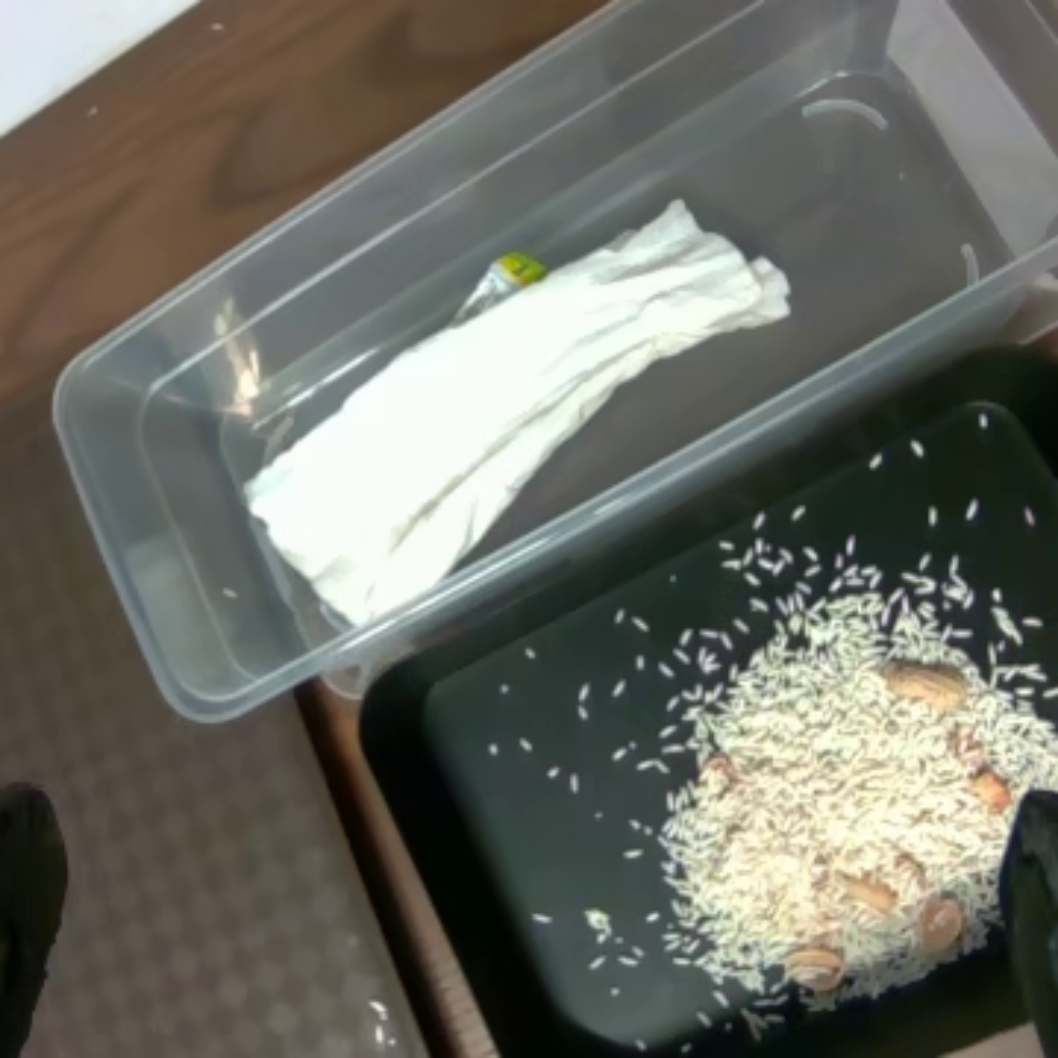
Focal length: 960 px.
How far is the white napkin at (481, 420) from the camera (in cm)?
34.8
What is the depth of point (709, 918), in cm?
34.3
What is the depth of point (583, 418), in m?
0.350
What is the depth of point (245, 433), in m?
0.378
